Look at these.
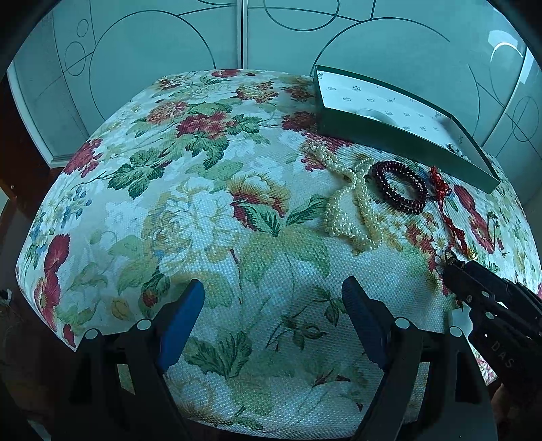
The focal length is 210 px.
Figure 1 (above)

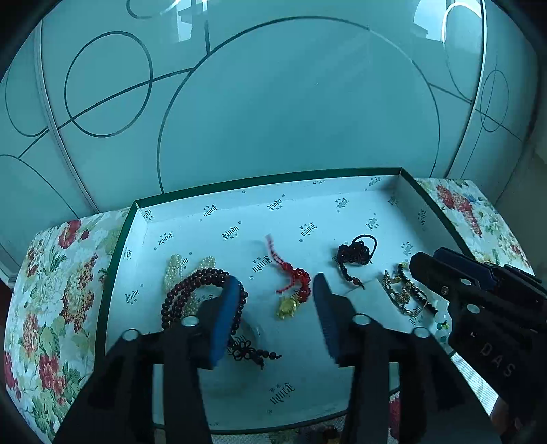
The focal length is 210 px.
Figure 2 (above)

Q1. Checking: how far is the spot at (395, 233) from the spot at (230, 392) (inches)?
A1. Looks like 8.4 inches.

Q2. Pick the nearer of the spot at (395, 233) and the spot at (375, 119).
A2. Going with the spot at (395, 233).

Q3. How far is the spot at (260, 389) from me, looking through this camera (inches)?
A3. Roughly 4.4 inches from the viewpoint.

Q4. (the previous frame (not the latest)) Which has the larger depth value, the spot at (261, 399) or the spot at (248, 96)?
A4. The spot at (248, 96) sits farther back.

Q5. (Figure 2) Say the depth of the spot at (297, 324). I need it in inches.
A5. Depth: 5.7 inches.

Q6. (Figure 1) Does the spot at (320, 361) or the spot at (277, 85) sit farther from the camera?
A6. The spot at (277, 85).

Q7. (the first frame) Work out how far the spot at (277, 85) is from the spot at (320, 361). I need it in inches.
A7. Somewhere around 14.6 inches.

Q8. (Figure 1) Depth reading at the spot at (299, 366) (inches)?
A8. Roughly 3.9 inches.

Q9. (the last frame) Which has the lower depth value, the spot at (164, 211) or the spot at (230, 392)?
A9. The spot at (230, 392) is in front.

